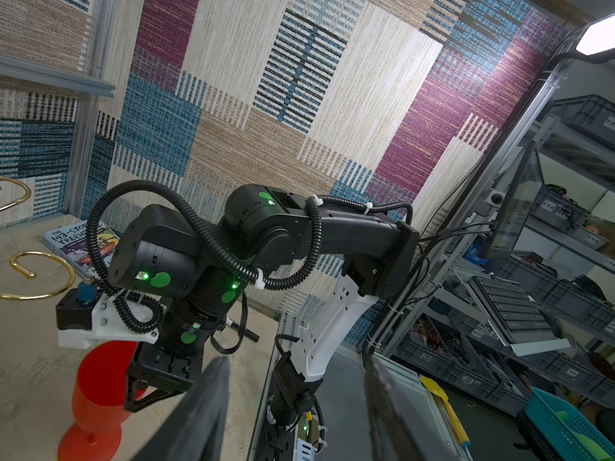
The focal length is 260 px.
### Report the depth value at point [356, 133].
66.1 centimeters

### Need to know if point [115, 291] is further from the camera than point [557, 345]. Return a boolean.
false

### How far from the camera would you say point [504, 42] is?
58.3 centimeters

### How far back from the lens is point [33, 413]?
36.9 centimeters

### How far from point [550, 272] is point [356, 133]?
232.7 centimeters

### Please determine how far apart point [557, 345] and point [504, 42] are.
73.0 centimeters

